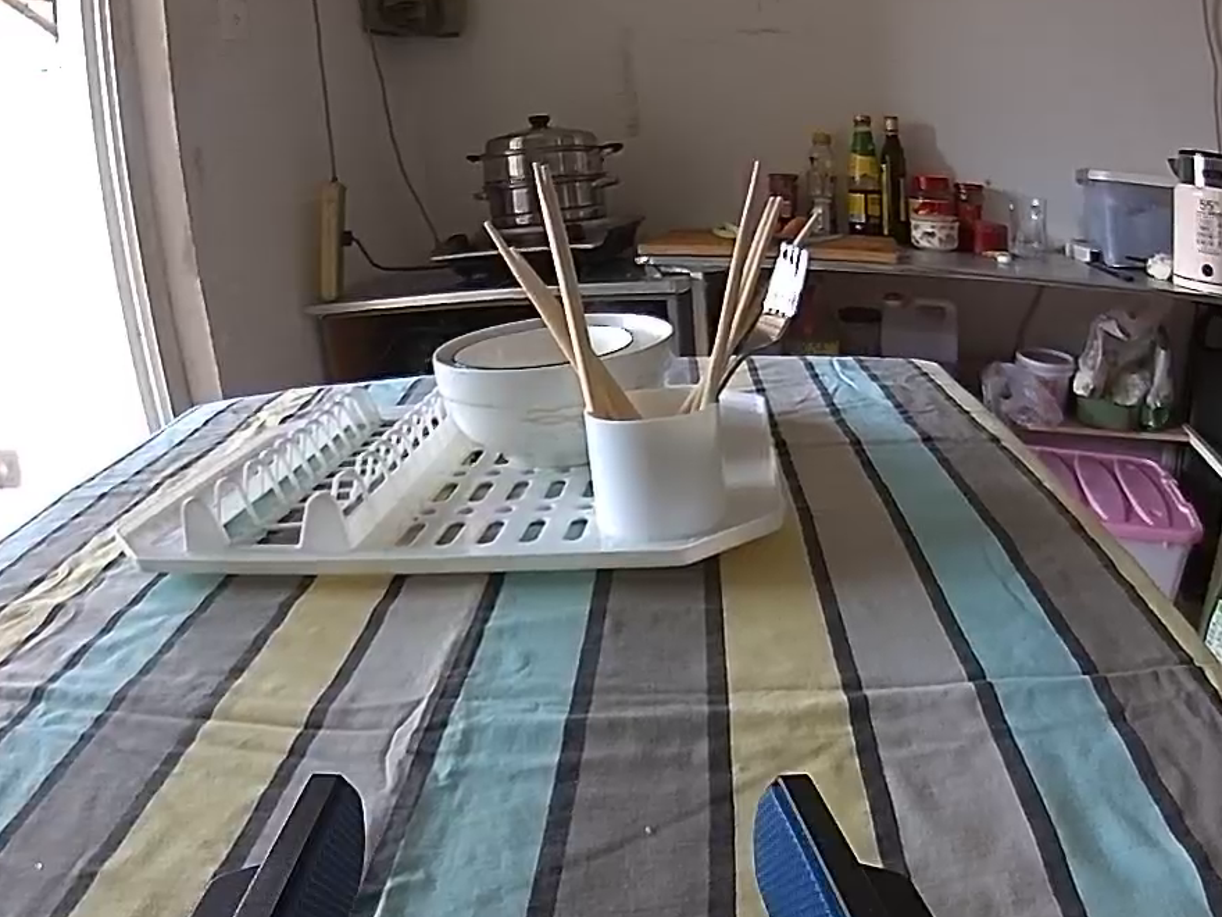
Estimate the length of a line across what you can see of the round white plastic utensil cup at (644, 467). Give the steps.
Physical span ~ 6.3 cm
Edge pixels: (591, 473), (721, 459)
Span in pixels = sqrt((721 - 591)**2 + (473 - 459)**2) = 131 px
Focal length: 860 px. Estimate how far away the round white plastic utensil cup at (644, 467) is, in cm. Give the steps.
Depth = focal length * physical span / span in pixels = 860 * 6.3 / 131 = 41.4 cm
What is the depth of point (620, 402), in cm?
43.3
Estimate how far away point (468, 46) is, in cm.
167.0
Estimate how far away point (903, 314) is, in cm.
153.1
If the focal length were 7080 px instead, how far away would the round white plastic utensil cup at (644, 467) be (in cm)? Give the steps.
Depth = focal length * physical span / span in pixels = 7080 * 6.3 / 131 = 340.5 cm
